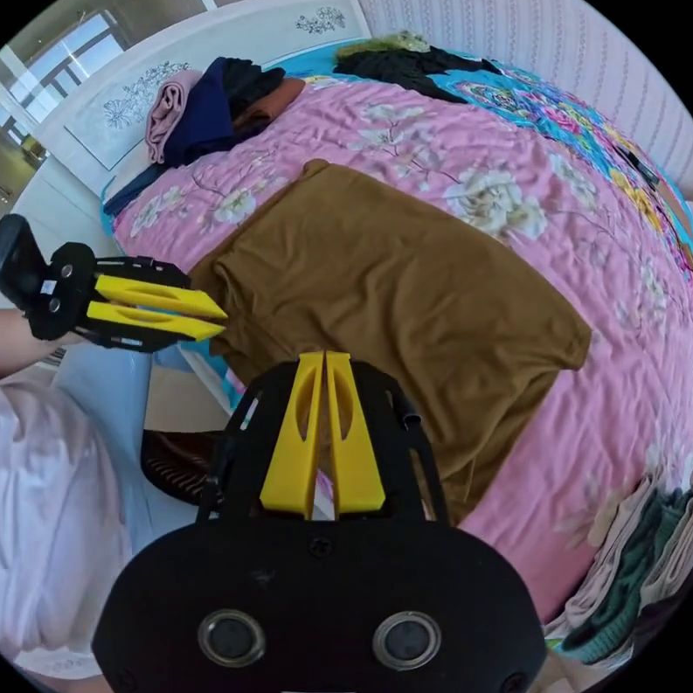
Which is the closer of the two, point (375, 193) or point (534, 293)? point (534, 293)
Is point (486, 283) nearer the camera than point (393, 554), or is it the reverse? point (393, 554)
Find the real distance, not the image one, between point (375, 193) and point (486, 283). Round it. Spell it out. eight inches
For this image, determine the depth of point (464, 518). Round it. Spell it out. eight inches
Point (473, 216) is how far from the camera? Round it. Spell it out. thirteen inches
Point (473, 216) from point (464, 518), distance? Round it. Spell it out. sixteen inches
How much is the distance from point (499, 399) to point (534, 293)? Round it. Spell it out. five inches
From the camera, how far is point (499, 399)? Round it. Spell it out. nine inches
